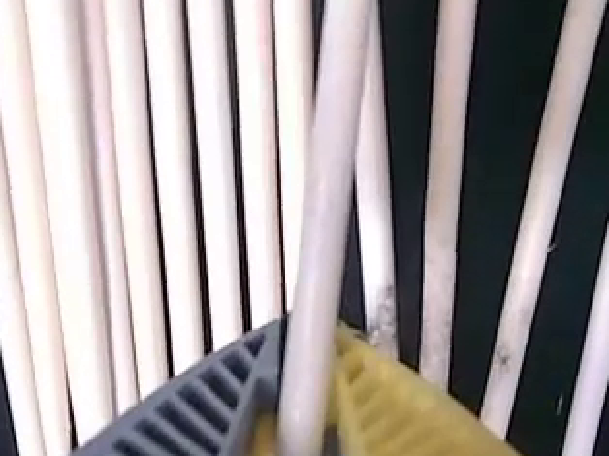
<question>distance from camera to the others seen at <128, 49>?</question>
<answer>Approximately 5.2 inches</answer>
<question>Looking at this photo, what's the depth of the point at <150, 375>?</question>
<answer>Approximately 6.4 inches</answer>
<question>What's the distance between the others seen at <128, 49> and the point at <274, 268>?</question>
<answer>Approximately 1.6 inches</answer>
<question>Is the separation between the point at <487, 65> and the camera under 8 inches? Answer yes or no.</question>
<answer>Yes</answer>
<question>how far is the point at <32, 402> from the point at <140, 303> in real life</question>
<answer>Approximately 1.2 inches</answer>
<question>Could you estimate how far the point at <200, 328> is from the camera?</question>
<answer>Approximately 6.2 inches</answer>
